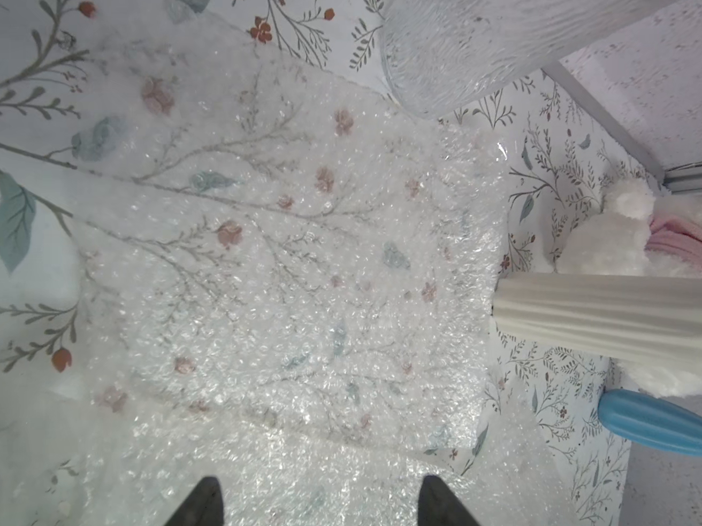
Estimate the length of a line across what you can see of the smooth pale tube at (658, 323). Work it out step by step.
Actual size ≈ 5.7 cm
Endpoints: (652, 364), (665, 278)
Size in the image = sqrt((665 - 652)^2 + (364 - 278)^2) = 87 px
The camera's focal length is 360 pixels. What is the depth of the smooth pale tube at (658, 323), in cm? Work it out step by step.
Distance from the camera = focal length * actual size / size in the image = 360 * 5.7 / 87 = 23.6 cm
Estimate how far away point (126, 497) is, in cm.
18.6
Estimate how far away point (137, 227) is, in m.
0.18
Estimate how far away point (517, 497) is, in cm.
37.6
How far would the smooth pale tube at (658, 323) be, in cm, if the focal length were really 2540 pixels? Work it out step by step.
Distance from the camera = focal length * actual size / size in the image = 2540 * 5.7 / 87 = 166.4 cm
